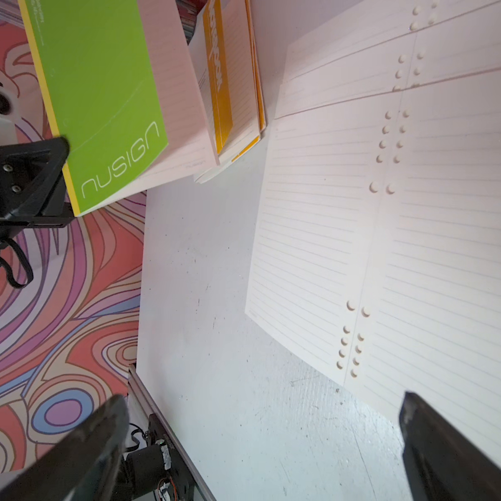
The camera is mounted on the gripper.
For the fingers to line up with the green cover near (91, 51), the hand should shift 15.1 centimeters left.
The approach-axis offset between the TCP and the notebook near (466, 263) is 8.6 centimeters.
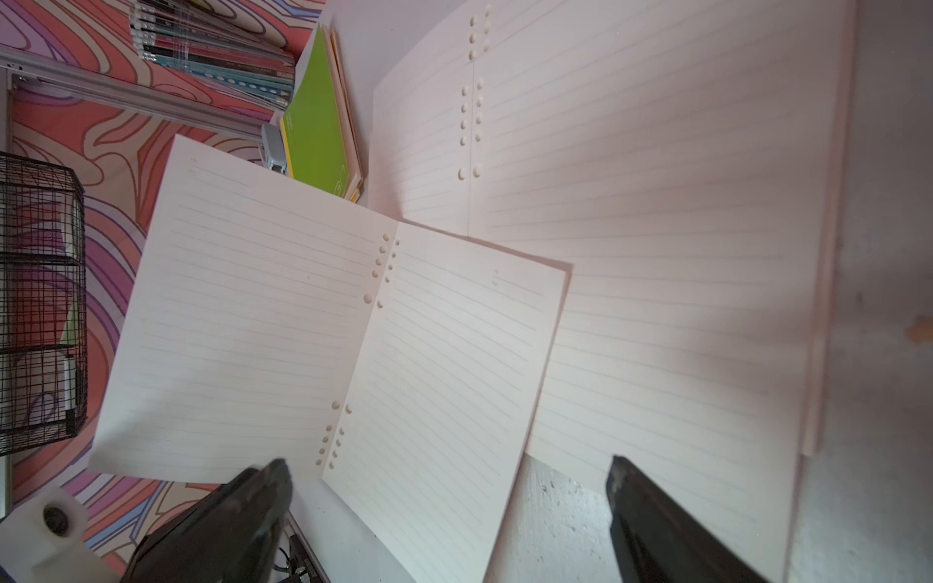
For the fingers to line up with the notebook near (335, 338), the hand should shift 10.3 centimeters left.
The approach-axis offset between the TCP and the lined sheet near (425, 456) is 10.6 centimeters.
